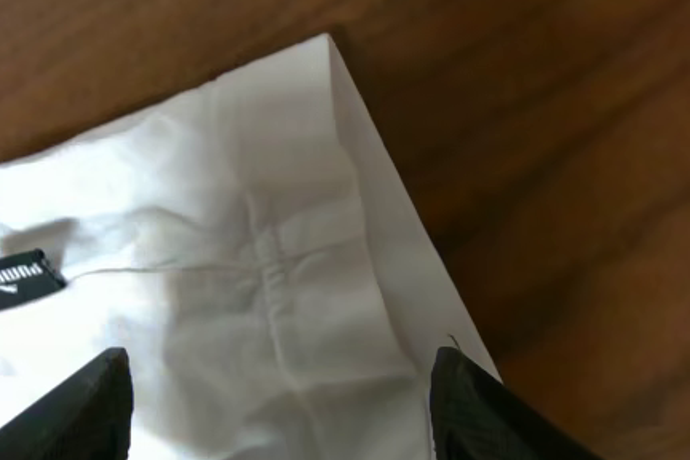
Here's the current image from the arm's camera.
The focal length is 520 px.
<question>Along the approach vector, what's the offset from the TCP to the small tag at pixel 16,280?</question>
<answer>2.4cm</answer>
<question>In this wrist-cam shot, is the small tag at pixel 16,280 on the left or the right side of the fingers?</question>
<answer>left</answer>
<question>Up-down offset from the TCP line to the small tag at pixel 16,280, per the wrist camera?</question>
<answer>up 0.8cm</answer>
